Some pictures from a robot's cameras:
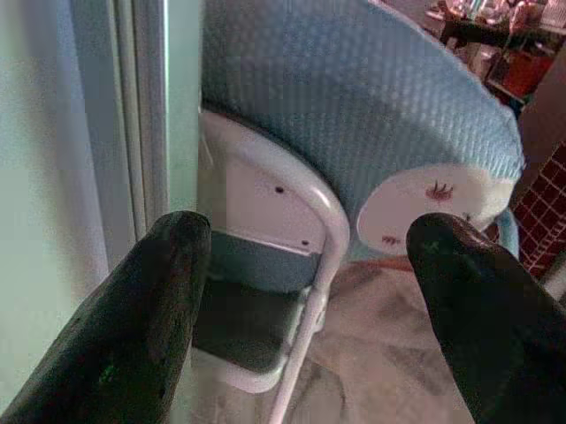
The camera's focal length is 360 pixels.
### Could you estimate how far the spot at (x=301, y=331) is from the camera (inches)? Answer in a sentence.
The camera is 21.0 inches from the spot at (x=301, y=331).

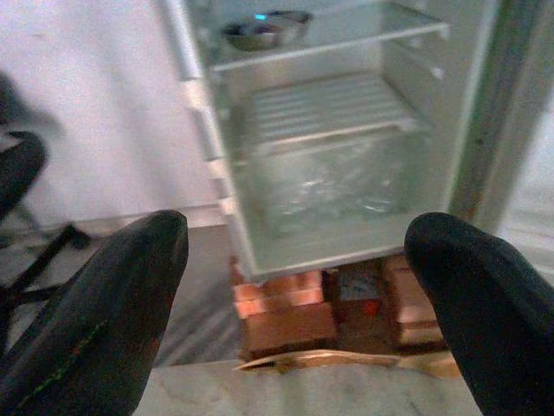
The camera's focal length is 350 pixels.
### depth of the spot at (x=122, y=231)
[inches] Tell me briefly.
3.1 inches.

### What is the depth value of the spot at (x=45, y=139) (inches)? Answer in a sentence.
I'd estimate 39.0 inches.

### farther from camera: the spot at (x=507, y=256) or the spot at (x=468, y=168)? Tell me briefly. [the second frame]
Looks like the spot at (x=468, y=168).

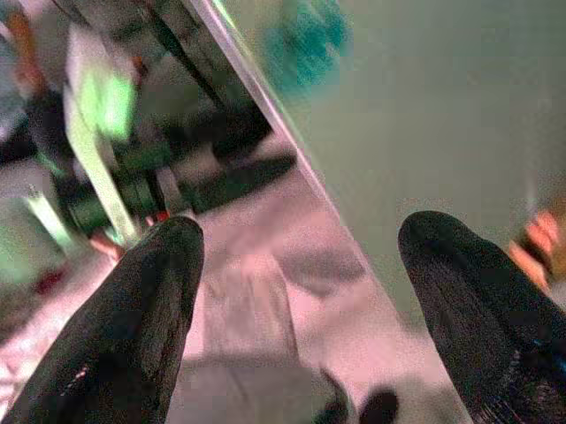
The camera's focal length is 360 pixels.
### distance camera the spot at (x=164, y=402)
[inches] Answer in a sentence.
Its depth is about 2.9 inches.

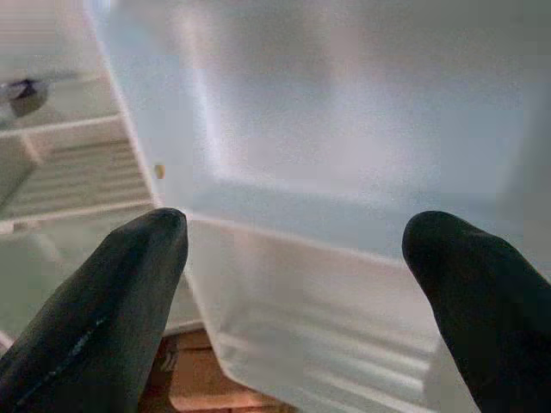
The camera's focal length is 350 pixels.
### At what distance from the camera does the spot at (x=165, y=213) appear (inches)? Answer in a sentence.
That's 3.7 inches.

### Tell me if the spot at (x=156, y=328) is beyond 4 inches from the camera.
Nope.

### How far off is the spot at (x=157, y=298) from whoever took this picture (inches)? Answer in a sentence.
It's about 3.2 inches away.

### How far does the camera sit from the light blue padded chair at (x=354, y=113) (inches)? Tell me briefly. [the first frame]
Maybe 11.8 inches.

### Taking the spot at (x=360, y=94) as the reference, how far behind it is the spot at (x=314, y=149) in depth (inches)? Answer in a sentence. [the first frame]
It's 1.9 inches deeper.

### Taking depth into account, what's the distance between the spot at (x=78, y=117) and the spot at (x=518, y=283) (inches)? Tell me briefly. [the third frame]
Around 7.0 inches.

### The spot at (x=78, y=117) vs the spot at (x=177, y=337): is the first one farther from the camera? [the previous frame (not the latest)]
Yep.

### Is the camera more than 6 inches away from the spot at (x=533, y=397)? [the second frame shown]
Nope.

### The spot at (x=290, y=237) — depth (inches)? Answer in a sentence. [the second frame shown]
The depth is 31.1 inches.

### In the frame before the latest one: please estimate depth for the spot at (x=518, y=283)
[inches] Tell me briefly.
Somewhere near 2.6 inches.

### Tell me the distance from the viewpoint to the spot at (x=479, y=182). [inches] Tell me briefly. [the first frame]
Estimated at 12.6 inches.

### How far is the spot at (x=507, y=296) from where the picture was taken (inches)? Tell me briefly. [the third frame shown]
Around 2.5 inches.

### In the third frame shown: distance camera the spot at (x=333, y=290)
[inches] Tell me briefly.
Close to 36.4 inches.

